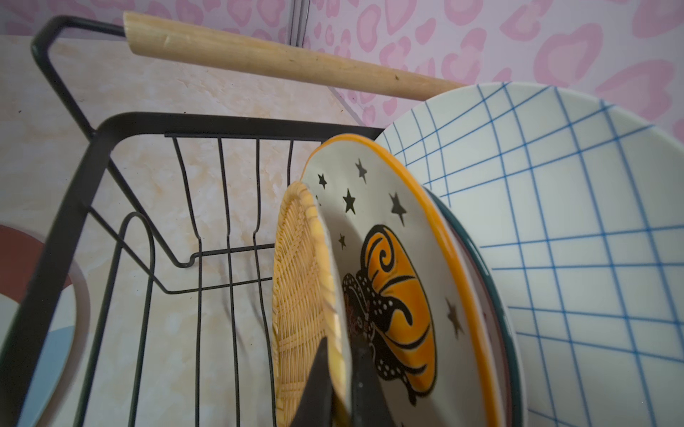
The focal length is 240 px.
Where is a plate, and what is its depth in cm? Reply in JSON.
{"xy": [412, 304], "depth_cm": 10.5}
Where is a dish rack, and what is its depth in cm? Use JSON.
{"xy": [124, 125], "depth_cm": 14.3}
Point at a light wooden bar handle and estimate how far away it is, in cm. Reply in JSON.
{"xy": [157, 37], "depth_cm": 12.4}
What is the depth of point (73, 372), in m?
0.185
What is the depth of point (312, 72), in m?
0.161
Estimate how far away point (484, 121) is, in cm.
14.5
